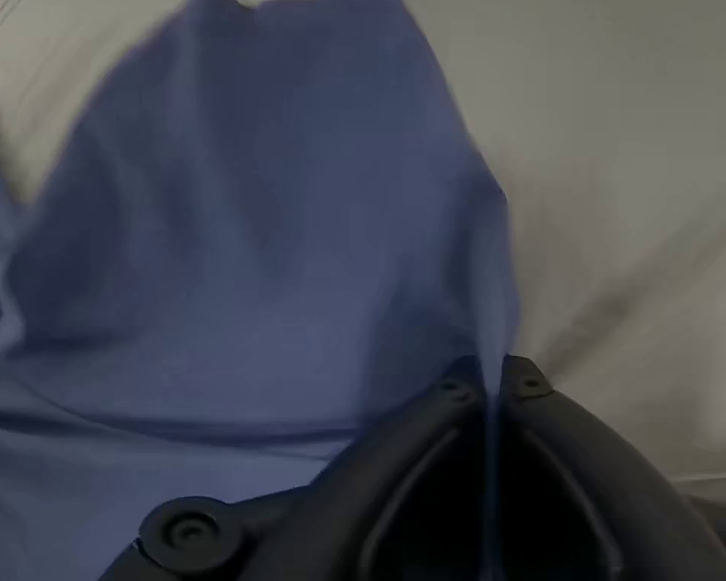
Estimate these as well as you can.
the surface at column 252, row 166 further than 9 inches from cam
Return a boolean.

false

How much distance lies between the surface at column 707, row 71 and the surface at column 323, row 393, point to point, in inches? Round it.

8 inches

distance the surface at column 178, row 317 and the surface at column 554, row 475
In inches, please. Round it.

4 inches

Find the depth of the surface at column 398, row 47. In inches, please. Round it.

6 inches

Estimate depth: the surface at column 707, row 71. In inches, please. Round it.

5 inches

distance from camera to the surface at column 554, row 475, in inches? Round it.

3 inches

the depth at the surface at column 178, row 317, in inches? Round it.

5 inches

